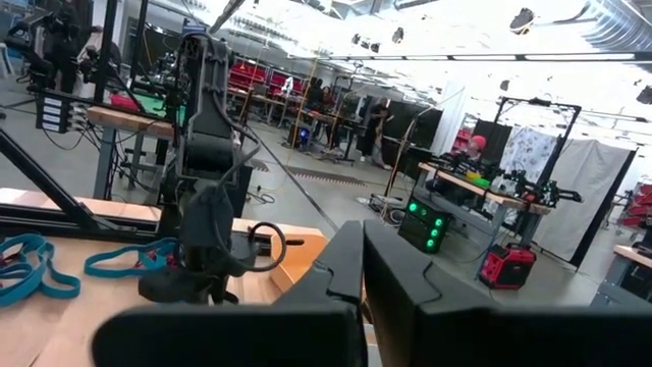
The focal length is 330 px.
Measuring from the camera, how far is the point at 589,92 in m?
4.345

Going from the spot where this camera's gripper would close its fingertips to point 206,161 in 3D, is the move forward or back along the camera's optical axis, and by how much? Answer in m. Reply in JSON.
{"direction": "forward", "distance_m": 0.337}

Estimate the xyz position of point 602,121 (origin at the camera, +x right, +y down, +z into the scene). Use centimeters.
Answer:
(362.9, -79.0, 429.9)

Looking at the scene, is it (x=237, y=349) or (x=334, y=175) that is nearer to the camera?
(x=237, y=349)

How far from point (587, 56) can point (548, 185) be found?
1.757 meters

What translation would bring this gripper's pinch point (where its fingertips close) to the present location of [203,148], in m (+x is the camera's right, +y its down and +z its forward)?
(-0.173, -0.064, 0.333)

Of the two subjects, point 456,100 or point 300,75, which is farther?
point 300,75

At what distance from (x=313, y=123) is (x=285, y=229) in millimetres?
4803

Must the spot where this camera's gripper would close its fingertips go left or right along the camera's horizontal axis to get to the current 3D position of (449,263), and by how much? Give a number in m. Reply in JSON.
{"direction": "right", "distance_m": 1.230}

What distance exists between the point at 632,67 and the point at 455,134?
7.233ft

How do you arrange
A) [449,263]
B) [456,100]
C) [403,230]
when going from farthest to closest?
[456,100] → [403,230] → [449,263]

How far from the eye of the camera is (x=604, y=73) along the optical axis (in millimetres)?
4257

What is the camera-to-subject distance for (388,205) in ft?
13.894

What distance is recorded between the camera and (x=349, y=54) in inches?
210.05

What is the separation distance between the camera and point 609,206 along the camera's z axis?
13.100 feet

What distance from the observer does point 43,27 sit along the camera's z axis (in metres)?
1.986

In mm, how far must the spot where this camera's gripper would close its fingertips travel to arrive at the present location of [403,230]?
3760

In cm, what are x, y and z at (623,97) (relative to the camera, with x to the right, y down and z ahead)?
(379.6, -107.7, 418.0)

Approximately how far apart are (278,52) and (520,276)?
4.361 metres

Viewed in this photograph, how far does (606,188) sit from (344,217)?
10.612 feet

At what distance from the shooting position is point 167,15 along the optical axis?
4.396 meters

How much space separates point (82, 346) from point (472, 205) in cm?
362.4

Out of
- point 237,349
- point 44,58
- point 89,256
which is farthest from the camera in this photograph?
point 44,58

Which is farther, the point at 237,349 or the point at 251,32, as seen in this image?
the point at 251,32

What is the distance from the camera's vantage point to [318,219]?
3402 millimetres

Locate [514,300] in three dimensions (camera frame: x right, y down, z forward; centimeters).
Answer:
(169.0, 104.8, 293.1)

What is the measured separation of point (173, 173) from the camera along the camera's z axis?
0.611 meters
